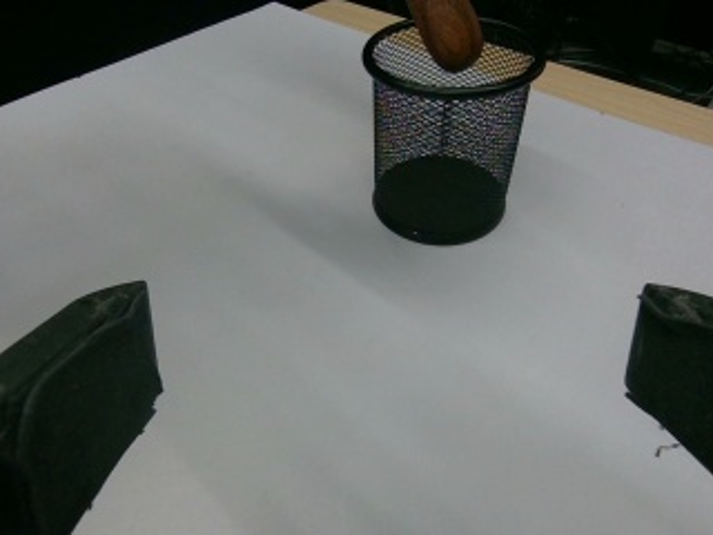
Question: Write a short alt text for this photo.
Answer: A black mesh holder stands on a white surface between two dark gripper fingers, with a brown wooden object at its rim.

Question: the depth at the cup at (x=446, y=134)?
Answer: The depth of the cup at (x=446, y=134) is 23 centimetres.

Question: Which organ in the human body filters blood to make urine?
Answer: The kidney

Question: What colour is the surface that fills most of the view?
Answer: White

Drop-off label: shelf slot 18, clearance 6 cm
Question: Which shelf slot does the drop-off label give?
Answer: The label gives shelf slot 18.

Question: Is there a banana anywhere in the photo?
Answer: No, there isn't.

